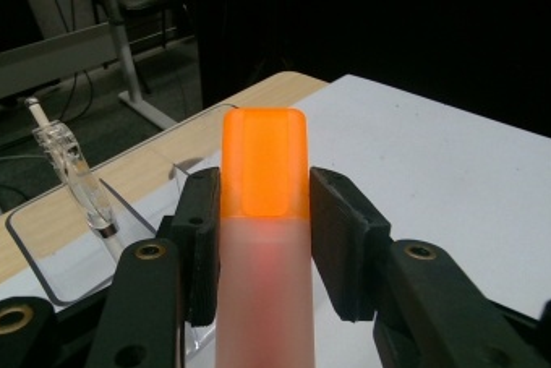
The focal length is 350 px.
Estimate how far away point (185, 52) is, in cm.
225.1
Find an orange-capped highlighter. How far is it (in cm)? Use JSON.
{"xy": [264, 320], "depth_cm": 7.8}
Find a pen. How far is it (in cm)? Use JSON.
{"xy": [54, 136], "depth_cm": 14.6}
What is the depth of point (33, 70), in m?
1.365
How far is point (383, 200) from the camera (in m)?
0.287
